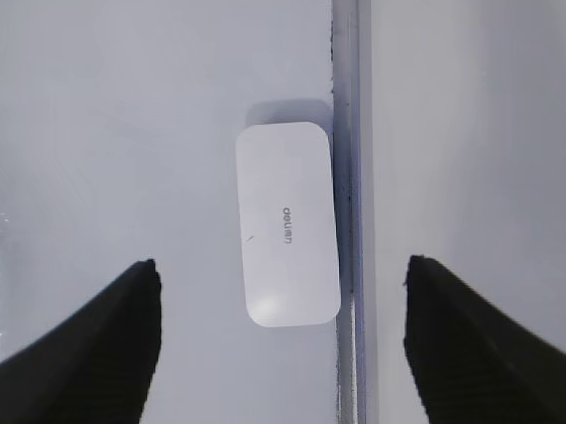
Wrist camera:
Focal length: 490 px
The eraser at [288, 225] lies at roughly 31.8 centimeters from the camera.
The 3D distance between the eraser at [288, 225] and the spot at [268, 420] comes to 14.3 centimeters.
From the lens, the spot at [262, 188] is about 31.8 centimeters away.
